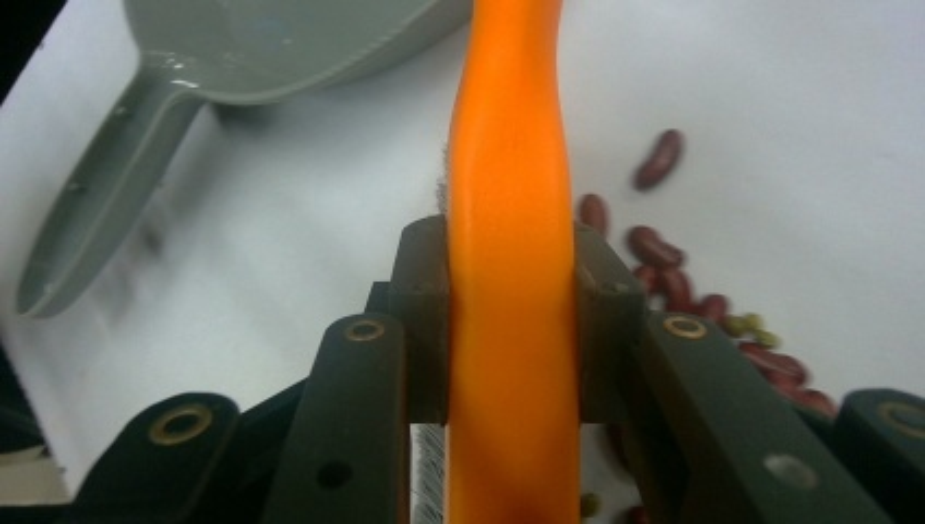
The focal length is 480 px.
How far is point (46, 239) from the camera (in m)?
0.17
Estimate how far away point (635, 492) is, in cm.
11.8
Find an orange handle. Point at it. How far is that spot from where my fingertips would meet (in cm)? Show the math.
Where the fingertips would meet: at (499, 289), depth ≈ 11.2 cm
Orange handle: at (511, 453), depth ≈ 6.8 cm
Forward = object depth - fingertip depth = 6.8 - 11.2 = -4.4 cm
Right of the fingertips ≈ -0.2 cm
Down from the fingertips ≈ 2.1 cm
Distance = √(forward² + right² + down²) = √((-4.4)² + (-0.2)² + 2.1²) = 4.9 cm
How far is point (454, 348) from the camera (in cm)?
6.8
